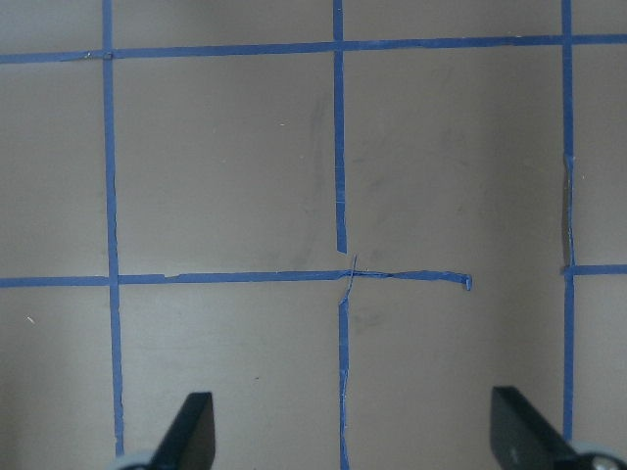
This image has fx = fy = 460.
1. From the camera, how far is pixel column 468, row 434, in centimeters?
48.5 centimeters
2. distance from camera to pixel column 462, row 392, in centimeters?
48.3 centimeters
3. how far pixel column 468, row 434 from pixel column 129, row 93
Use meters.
0.510 meters
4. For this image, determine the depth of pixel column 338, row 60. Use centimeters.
47.1 centimeters
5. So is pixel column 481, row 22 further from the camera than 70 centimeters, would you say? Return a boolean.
false
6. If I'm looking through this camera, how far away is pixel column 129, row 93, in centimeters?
47.7 centimeters
